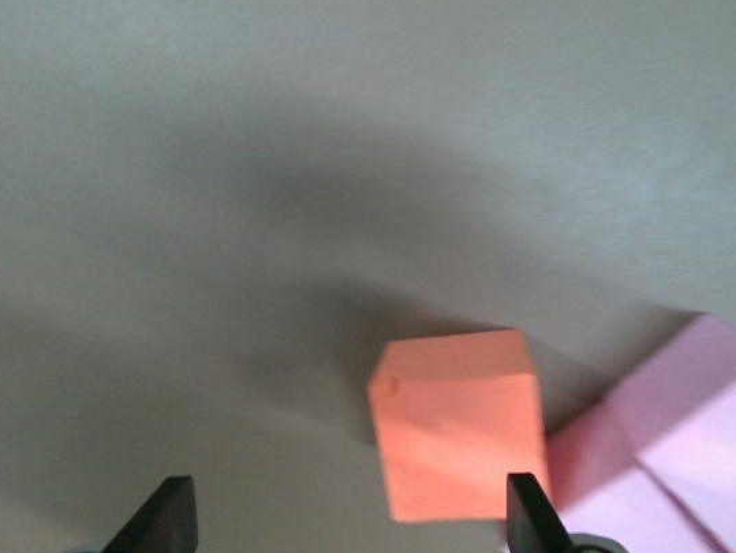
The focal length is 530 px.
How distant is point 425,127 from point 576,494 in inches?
6.43

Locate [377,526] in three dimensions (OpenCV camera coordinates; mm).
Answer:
(5, 131, 272)

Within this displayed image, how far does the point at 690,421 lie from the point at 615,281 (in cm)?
6.9

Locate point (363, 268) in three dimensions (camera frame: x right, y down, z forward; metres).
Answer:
(-0.002, -0.004, 0.249)

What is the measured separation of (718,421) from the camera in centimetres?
17.4

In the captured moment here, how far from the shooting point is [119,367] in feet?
0.94

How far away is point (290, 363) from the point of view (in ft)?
0.87

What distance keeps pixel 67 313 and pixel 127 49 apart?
0.456 feet

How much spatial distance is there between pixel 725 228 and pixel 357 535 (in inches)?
9.04

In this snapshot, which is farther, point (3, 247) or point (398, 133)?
point (3, 247)

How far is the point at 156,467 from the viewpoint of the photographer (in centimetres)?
29.3

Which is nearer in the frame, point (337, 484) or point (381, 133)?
point (381, 133)

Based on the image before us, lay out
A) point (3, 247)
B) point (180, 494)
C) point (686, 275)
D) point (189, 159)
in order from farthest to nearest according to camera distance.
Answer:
point (3, 247) → point (189, 159) → point (686, 275) → point (180, 494)

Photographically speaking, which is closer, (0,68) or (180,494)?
(180,494)

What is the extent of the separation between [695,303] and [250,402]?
0.22 metres

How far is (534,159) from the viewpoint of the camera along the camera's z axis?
225 millimetres

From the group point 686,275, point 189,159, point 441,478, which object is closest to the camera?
point 441,478

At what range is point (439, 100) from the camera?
0.23 metres

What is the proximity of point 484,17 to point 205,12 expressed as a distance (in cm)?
12.4

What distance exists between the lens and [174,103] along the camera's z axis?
25.4 cm

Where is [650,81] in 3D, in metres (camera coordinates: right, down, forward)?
(0.115, -0.079, 0.211)

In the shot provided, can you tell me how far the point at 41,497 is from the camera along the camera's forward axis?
0.31 m

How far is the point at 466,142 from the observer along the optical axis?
0.23 m
